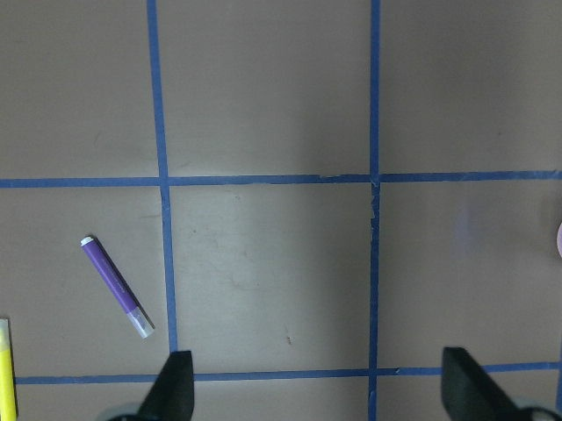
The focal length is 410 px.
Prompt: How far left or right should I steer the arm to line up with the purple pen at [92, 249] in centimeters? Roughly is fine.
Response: Left: 23 centimeters.

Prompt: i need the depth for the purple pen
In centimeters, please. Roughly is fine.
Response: 46 centimeters.

